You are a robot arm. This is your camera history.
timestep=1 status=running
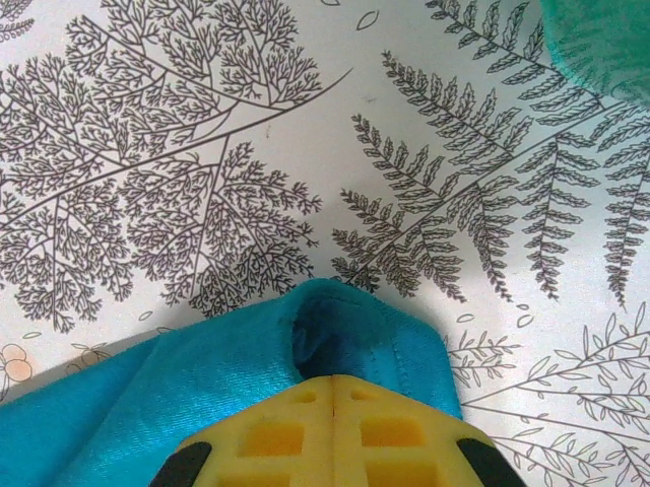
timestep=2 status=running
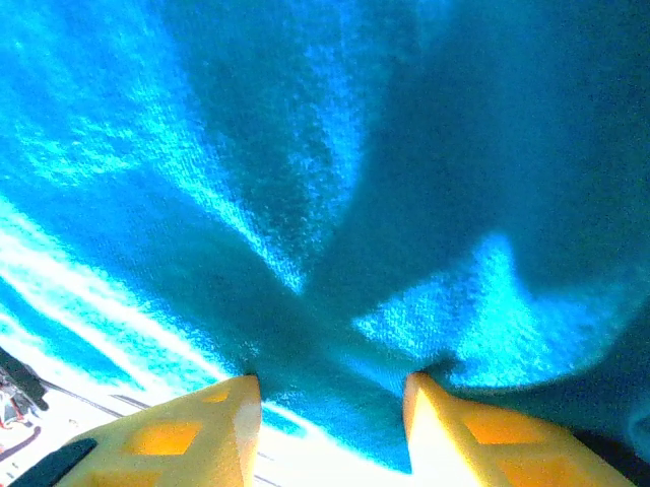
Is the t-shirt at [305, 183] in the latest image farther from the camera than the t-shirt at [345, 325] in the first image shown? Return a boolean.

false

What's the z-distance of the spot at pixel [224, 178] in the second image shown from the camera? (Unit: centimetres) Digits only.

7.1

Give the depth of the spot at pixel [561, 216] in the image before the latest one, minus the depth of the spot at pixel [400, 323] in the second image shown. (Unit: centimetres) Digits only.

3.2

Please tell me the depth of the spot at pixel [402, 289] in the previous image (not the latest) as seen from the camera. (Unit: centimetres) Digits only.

11.8

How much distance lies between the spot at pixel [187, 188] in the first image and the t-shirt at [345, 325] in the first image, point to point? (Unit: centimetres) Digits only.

6.3

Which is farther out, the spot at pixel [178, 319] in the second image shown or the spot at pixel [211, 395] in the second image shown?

spot at pixel [178, 319] in the second image shown

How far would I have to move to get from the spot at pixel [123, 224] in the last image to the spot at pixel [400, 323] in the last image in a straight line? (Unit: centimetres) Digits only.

6.6

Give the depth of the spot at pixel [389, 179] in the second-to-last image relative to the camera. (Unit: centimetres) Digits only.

11.2

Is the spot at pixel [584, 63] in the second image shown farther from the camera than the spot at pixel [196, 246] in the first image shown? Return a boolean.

false

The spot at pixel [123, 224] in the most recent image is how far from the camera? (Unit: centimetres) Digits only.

9.1

